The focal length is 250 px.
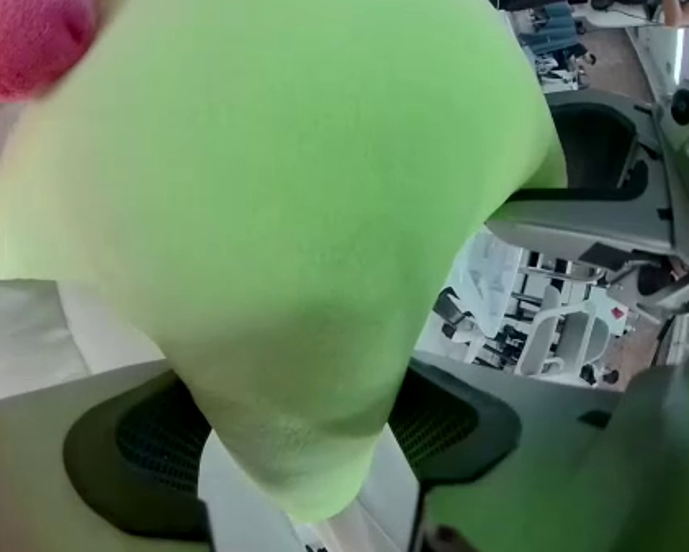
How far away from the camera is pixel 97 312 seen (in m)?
0.126

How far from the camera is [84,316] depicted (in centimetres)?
11.9

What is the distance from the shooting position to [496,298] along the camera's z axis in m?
0.578

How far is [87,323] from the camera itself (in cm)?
12.2

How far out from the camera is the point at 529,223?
102mm

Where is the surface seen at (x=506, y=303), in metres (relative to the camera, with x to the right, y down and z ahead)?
(0.396, 0.078, 0.572)

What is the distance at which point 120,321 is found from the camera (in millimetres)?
139

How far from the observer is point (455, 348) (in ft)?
4.307

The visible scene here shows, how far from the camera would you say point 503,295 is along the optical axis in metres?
0.577

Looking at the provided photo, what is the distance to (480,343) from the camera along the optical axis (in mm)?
1275
